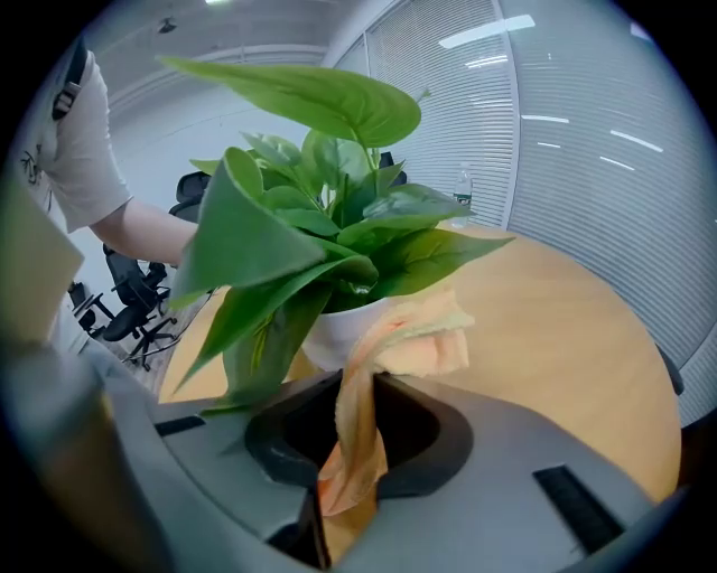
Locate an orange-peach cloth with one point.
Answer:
(421, 343)

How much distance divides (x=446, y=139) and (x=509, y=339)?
1.069 m

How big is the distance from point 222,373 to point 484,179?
43.21 inches

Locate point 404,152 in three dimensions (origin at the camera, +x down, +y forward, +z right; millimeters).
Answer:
(-930, 982, 304)

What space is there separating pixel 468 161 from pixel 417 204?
97.2 centimetres

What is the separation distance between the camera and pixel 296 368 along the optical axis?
0.165 meters

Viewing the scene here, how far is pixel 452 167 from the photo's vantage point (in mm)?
758

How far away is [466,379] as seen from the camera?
0.138 metres

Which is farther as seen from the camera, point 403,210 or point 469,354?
point 469,354

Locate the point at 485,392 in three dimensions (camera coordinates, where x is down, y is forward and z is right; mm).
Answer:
(100, 123, 117)

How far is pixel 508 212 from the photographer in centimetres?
59.1

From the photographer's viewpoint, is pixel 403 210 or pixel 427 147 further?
pixel 427 147

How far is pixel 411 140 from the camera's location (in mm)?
891

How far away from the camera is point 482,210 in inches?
28.08

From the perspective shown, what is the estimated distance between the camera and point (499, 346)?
0.529ft

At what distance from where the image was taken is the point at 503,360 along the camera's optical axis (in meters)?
0.145

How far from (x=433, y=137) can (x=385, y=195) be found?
1.135 metres

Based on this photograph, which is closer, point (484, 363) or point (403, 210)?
point (403, 210)
